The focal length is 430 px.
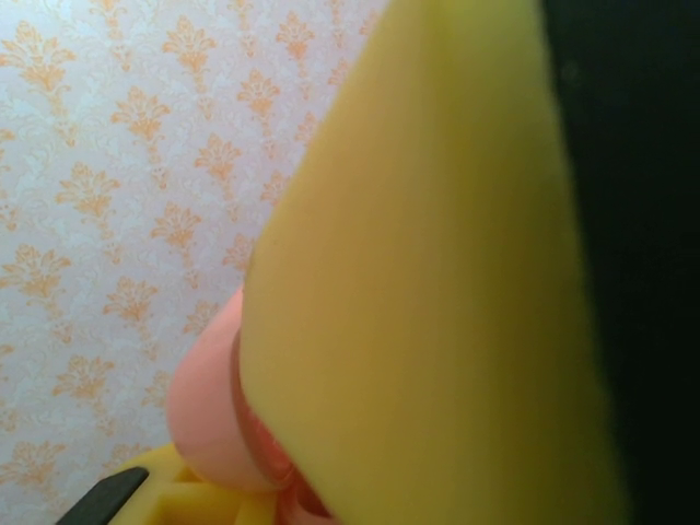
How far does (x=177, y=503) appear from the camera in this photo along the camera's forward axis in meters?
0.06

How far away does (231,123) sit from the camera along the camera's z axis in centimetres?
51.0

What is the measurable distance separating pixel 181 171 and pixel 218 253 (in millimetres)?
107

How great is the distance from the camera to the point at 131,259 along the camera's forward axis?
46.6cm

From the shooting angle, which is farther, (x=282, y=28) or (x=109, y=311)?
(x=282, y=28)

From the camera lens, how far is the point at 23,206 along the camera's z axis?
39.4 centimetres

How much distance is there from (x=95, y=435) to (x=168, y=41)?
1.432 ft

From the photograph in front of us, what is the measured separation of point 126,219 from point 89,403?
20.4 centimetres

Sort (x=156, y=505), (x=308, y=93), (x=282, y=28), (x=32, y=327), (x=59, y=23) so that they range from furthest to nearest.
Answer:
(x=308, y=93), (x=282, y=28), (x=32, y=327), (x=59, y=23), (x=156, y=505)

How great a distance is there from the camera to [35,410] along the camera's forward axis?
43.2cm

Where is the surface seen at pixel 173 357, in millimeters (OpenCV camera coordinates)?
(-207, 113, 519)

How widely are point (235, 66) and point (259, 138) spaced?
86mm

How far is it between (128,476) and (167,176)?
0.46 m

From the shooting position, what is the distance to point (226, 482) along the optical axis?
0.188ft

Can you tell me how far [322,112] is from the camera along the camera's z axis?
59.2cm

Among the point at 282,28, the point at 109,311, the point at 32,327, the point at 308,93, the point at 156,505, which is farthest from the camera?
the point at 308,93

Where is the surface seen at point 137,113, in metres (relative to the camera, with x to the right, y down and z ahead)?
(-0.214, -0.155, 0.441)

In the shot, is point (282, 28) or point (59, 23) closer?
point (59, 23)

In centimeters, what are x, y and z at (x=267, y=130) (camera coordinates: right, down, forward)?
(-9.8, -16.8, 54.4)

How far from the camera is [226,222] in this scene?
531 millimetres

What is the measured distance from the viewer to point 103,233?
0.44 metres

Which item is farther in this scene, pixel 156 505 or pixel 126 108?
pixel 126 108

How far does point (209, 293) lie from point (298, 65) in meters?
0.31
